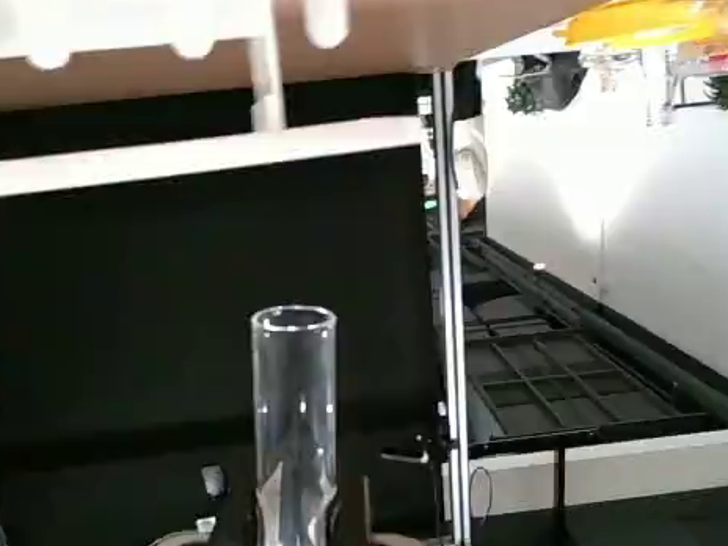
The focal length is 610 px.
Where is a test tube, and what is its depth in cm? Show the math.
Pixel: (292, 334)
Edges: (258, 491), (334, 491)
Size in the image = 334 - 258 = 76 px
True size ~ 1.8 cm
Distance from the camera = focal length * true size / size in the image = 610 * 1.8 / 76 = 14.4 cm
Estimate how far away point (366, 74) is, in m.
1.19
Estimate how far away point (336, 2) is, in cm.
12.9
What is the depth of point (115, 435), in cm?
142.8
